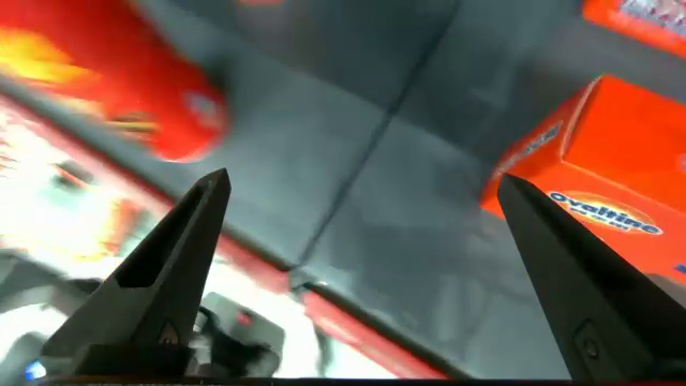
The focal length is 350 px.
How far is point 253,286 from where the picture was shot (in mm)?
242

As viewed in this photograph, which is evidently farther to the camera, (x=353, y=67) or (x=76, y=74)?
(x=353, y=67)

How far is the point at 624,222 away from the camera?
0.475ft

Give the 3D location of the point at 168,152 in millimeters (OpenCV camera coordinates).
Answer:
(-114, -26, 232)

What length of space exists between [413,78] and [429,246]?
119mm

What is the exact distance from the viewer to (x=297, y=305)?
0.234m

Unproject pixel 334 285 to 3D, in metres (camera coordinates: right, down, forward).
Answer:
(-0.004, 0.059, 0.224)

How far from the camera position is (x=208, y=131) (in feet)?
0.785

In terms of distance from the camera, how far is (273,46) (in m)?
0.264

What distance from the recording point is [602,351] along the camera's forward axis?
0.076 m

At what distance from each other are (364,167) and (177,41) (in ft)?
0.568

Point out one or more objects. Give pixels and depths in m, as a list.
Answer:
- red strip [354, 332]: 0.220 m

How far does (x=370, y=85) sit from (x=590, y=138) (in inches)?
6.04

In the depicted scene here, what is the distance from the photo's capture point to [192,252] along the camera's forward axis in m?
0.094

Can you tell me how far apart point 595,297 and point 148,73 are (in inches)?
7.90

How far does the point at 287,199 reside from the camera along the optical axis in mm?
238

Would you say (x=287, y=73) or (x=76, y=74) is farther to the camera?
(x=287, y=73)
